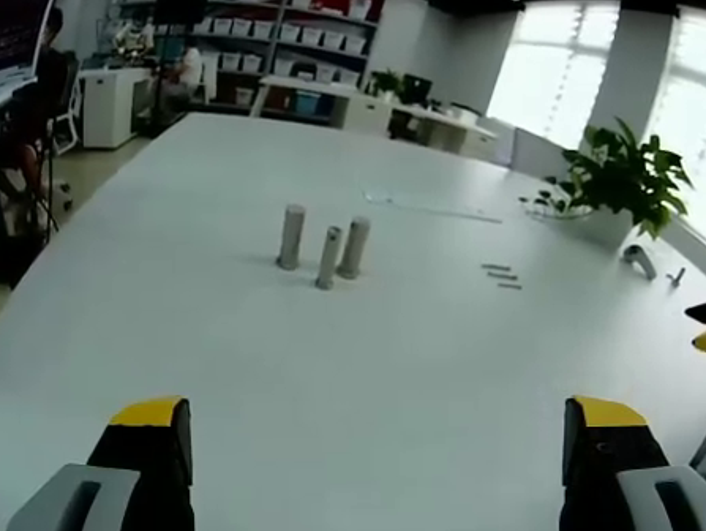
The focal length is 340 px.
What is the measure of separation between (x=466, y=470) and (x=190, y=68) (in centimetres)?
420.3

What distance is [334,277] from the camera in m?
0.353

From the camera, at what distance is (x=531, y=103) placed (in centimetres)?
310.9

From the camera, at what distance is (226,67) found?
411.5cm

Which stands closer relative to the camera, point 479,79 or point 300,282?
point 300,282

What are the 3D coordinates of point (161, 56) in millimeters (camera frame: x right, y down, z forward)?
(-2034, -2144, 2560)

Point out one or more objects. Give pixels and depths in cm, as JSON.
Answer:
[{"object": "metal pins", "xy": [329, 250], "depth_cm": 31.2}]

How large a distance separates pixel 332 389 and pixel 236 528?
0.125 m

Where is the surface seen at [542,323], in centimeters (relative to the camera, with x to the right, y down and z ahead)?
(23.4, 7.3, 36.5)

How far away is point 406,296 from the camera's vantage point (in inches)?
13.94

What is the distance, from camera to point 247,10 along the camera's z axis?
12.316 feet

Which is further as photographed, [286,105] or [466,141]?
[286,105]

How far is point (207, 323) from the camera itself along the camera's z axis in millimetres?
257

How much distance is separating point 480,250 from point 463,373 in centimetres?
27.2

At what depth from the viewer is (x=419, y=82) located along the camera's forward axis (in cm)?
333.2

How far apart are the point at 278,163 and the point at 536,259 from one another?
513 millimetres

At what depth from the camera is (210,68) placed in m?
3.390

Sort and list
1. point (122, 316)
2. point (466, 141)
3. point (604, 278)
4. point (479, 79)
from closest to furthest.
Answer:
1. point (122, 316)
2. point (604, 278)
3. point (466, 141)
4. point (479, 79)
